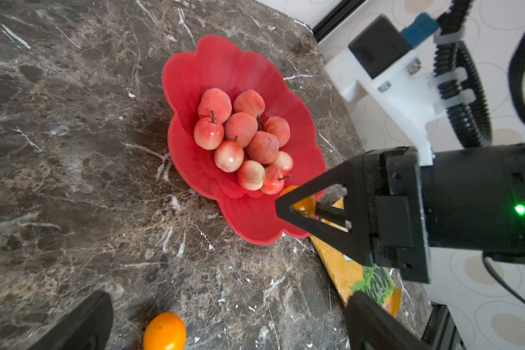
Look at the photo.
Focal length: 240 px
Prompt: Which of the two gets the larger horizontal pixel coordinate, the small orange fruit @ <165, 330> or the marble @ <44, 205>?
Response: the small orange fruit

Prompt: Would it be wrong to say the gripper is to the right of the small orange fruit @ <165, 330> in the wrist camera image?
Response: no

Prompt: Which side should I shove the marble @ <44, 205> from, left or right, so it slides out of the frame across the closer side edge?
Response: right

